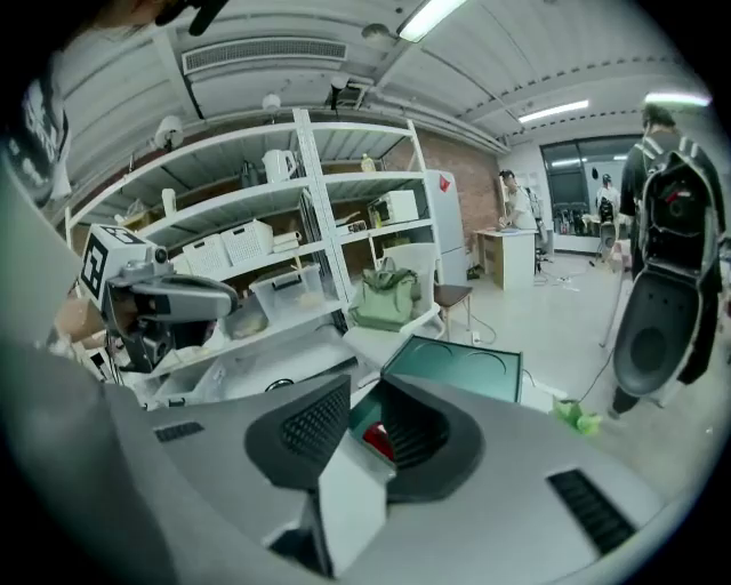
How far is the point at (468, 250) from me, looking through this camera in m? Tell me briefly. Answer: The z-distance from the camera to the point at (468, 250) is 2.60 m.
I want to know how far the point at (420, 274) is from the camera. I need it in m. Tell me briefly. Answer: The camera sees the point at (420, 274) at a depth of 0.94 m.
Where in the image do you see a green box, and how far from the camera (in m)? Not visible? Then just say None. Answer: (457, 366), 0.29 m
